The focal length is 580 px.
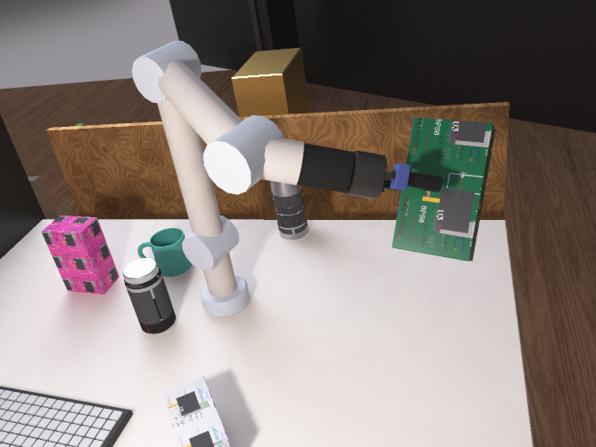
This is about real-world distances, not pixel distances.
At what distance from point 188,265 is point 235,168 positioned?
1.981ft

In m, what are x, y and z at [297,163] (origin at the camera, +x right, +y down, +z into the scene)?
(-0.001, -0.074, 0.712)

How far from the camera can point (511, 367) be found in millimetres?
914

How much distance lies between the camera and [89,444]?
0.871 metres

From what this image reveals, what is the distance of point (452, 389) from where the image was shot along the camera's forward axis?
0.892 meters

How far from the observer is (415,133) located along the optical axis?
76.1cm

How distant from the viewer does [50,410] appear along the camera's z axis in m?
0.941

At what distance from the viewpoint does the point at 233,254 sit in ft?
4.210

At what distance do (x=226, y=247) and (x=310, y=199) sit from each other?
0.518 meters

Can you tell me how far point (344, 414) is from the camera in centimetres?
87.9

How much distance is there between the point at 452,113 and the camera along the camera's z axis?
52.09 inches

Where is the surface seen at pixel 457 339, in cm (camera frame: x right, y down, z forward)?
(26.5, 19.3, 97.9)

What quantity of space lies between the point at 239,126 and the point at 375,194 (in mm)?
190

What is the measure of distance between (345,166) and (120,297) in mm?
691

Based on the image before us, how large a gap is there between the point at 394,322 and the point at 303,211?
35.8 centimetres

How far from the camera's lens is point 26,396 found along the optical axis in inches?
38.35

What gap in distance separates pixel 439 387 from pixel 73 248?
75.7 cm

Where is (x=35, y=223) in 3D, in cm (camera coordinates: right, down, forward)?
(-70.8, -0.1, 153.0)
